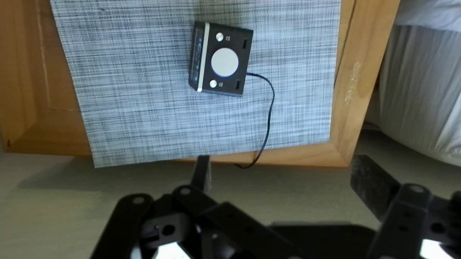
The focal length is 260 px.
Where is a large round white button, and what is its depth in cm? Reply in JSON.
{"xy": [225, 62], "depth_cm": 38.2}
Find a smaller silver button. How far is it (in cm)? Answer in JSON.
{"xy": [220, 36], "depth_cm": 37.1}
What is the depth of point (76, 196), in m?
0.50
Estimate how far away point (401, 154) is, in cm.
84.5
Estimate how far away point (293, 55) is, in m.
0.46
